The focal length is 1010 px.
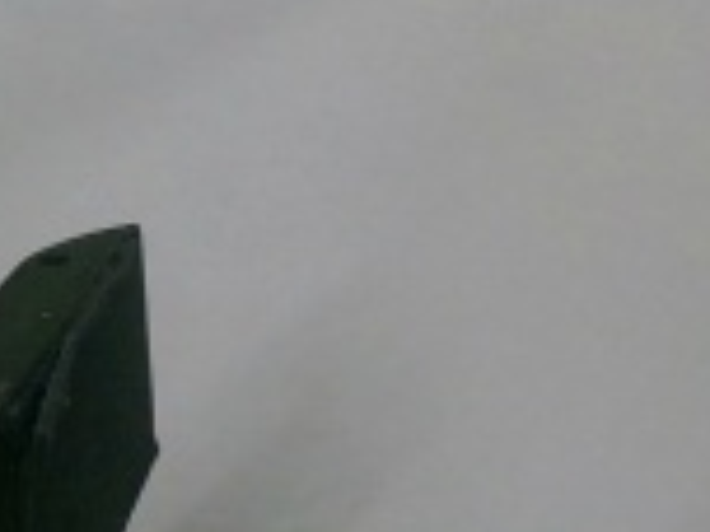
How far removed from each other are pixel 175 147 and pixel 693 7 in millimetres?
145

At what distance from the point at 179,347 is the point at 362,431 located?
31 millimetres

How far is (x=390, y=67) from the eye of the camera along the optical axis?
8.18 inches

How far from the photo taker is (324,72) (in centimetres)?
20.1

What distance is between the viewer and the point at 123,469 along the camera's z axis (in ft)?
0.30

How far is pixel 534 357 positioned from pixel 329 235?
0.04 m

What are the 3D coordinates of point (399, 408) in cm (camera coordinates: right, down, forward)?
(0.7, 2.3, 16.2)

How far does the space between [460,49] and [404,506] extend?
0.11 m

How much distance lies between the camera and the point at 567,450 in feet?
0.55

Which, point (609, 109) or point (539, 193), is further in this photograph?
point (609, 109)

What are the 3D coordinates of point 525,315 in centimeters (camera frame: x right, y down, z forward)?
(3.0, 0.9, 18.0)

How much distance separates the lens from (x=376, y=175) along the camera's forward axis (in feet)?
0.62

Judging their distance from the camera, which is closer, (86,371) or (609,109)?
(86,371)

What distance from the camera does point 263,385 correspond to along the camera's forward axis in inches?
6.19

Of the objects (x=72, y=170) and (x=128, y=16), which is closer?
(x=72, y=170)

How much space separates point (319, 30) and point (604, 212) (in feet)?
0.23

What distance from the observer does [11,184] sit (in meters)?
0.17

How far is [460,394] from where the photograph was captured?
0.17 meters

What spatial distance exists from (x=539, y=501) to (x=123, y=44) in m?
0.11

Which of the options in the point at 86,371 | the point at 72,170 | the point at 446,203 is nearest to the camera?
the point at 86,371

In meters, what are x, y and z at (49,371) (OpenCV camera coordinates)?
(-0.022, 0.008, 0.073)

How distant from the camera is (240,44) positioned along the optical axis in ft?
0.65

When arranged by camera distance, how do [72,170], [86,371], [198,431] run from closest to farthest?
[86,371] → [198,431] → [72,170]
